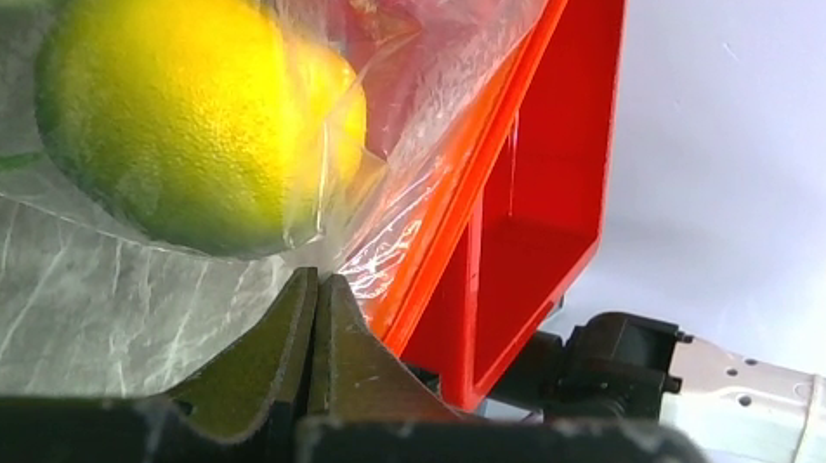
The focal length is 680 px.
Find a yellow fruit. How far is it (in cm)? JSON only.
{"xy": [188, 97], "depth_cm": 12.0}
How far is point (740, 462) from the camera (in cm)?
72.1
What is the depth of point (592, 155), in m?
0.531
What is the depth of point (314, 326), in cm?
11.1
